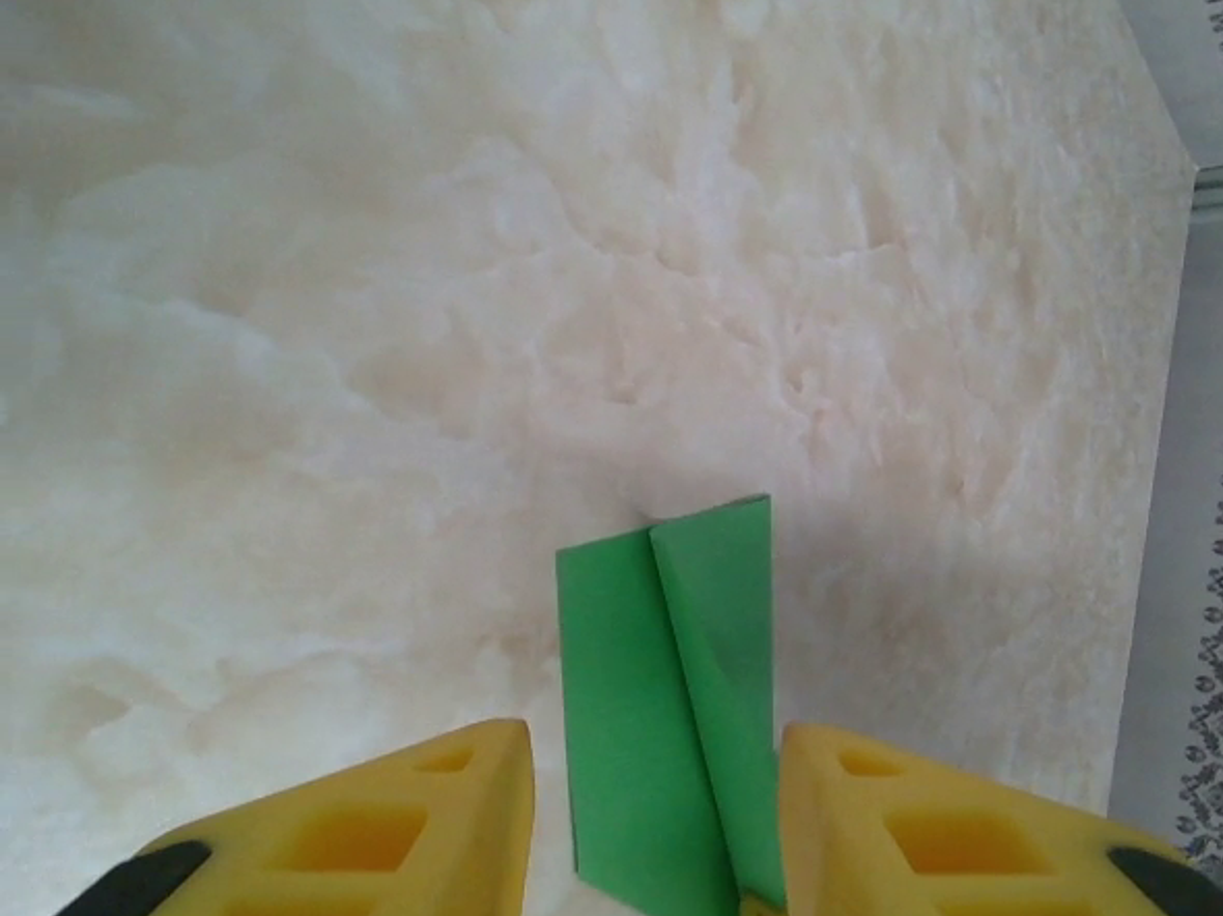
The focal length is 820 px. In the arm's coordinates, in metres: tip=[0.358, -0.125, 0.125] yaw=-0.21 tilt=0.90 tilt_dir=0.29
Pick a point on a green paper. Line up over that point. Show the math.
Green paper: at (647, 829)
Where the gripper would land: (258, 602)
Gap right in the image ≈ 0.117 m
Gap up in the image ≈ -0.094 m
Image right, in the arm's axes = (cos(yaw), sin(yaw)) = (cos(-0.21), sin(-0.21)) = (0.978, -0.208)
Image up, in the arm's axes = (-sin(yaw), cos(yaw)) = (0.208, 0.978)
Move = gap right · image right + gap up · image up = 0.117 · (0.978, -0.208) + (-0.094) · (0.208, 0.978) = (0.095, -0.116) m
New position = tip + move = (0.358, -0.125) + (0.095, -0.116) = (0.453, -0.241) m
Distance to move = √(0.095² + (-0.116)²) = 0.150 m
Already lined up (within 0.02 m)? 0.150 ≥ 0.02, so no
